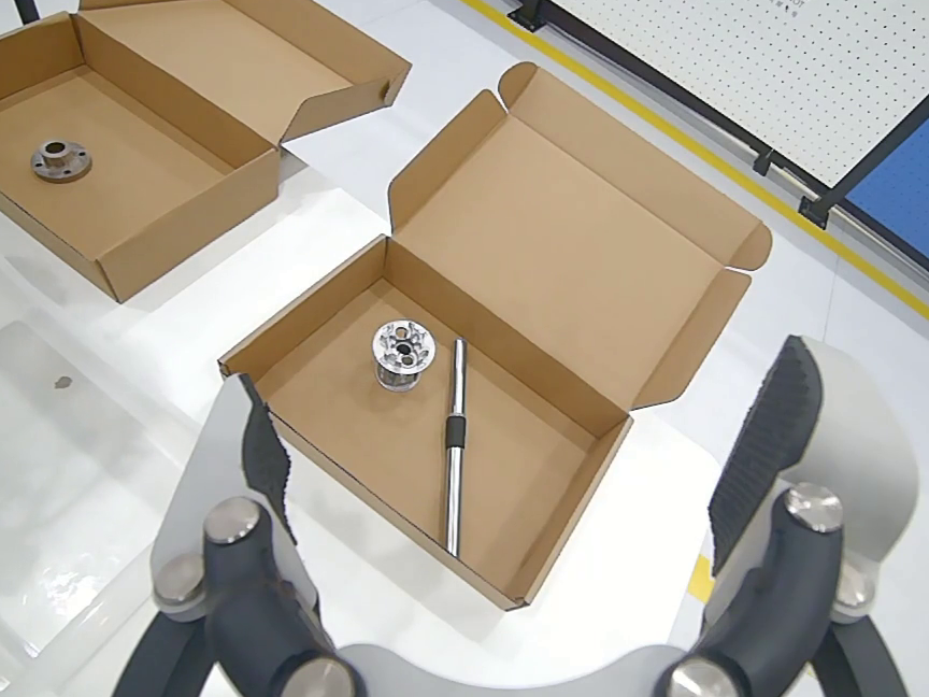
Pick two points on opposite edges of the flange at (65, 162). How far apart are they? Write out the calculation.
Actual size ≈ 5.6 cm
Endpoints: (31, 162), (91, 162)
Size in pixels = 91 − 31 = 60 px
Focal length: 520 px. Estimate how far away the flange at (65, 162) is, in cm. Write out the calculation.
Depth = focal length × actual size / size in pixels = 520 × 5.6 / 60 = 48.5 cm
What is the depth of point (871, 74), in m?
1.45
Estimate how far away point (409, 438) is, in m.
0.49
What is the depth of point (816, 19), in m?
1.42
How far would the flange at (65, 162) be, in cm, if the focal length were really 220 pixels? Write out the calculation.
Depth = focal length × actual size / size in pixels = 220 × 5.6 / 60 = 20.5 cm
